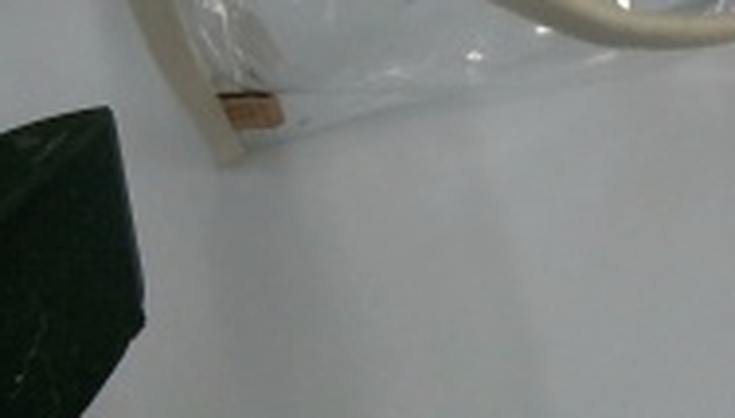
Operator: In three-dimensional space, how far apart are the spot at <123, 310> and the spot at <482, 130>? Give it in inches. Format: JSON
Robot: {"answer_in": 9.4}
Operator: Looking at this photo, is the spot at <482, 130> or the spot at <123, 310> farther from where the picture was taken? Format: JSON
Robot: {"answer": "spot at <482, 130>"}
Operator: What's the depth of the spot at <650, 345> in this frame? Give it in inches. Format: JSON
Robot: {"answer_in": 11.9}
